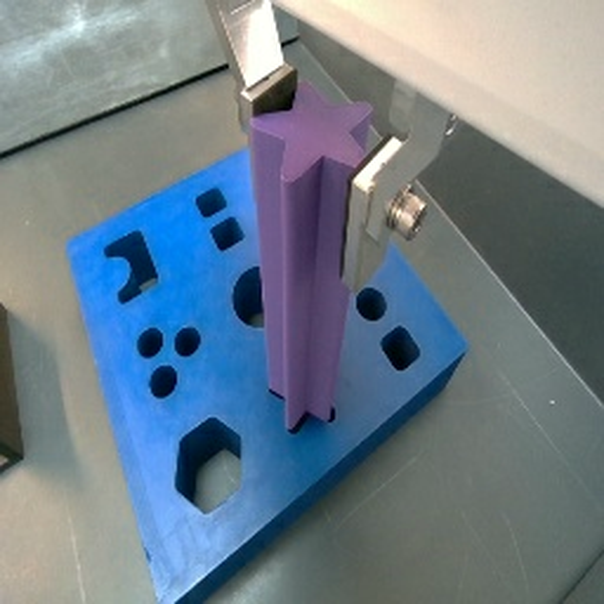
How much distance separates the camera from pixel <86, 345>? Answer in a sentence. Its depth is about 12.3in.
I need the actual distance from the rod seen at <303, 284> to pixel <86, 345>, not the on-screen one. Answer in a sentence. It comes to 9.7in.
How much further away from here is pixel <255, 541> than the rod seen at <303, 284>? Tell me briefly. By about 2.6in.
Estimate, in the real 3D scene, the distance from pixel <178, 524> to pixel <255, 541>. Tell me briefly. About 1.8in.
Compute the depth of pixel <81, 272> in camera coordinates. Tell me briefly. Around 11.1in.
Say the depth of pixel <329, 440>. Answer in a sentence. The depth is 8.9in.
Report the depth value at pixel <543, 543>. Tell me briefly. Somewhere near 9.7in.
Pixel <378, 350> is how far from the camera? Answer in a sentence. The depth is 10.0in.
